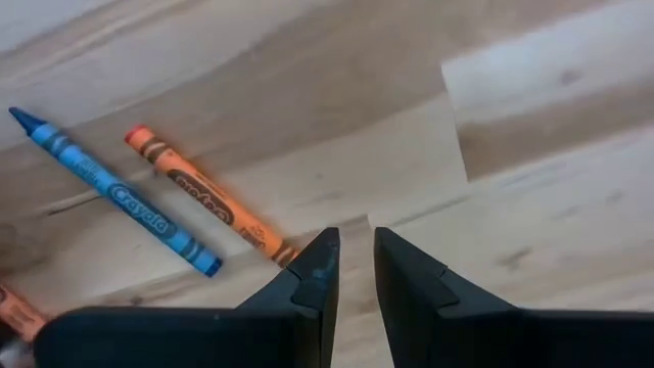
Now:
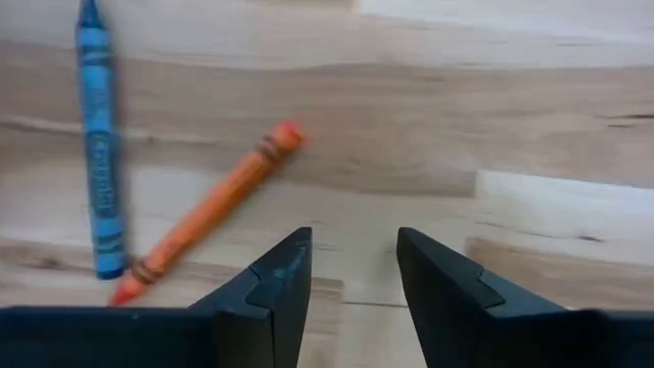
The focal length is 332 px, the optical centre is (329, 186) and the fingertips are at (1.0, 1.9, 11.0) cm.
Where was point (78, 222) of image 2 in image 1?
[139, 261]
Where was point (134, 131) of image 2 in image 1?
[136, 173]
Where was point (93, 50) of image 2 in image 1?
[53, 141]
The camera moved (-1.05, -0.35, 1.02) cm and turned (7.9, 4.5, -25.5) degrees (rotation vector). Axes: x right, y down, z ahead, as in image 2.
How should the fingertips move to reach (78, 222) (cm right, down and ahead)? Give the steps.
Same point in image 1: (139, 261)
Lens distortion: small, but the point shifts too little to triangulate reliably
Depth by eye ≈ 11.9 cm
Right of the camera = (x - centre x) × depth / focal length = (78 - 329) × 11.9 / 332 = -9.0 cm
Down from the camera = (y - centre y) × depth / focal length = (222 - 186) × 11.9 / 332 = 1.3 cm
From the fingertips = (right, down, depth) - fingertips = (-9.0, 1.3, 11.9) - (1.0, 1.9, 11.0) = (-10.0, -0.6, 0.9) cm
Between the fingers? no
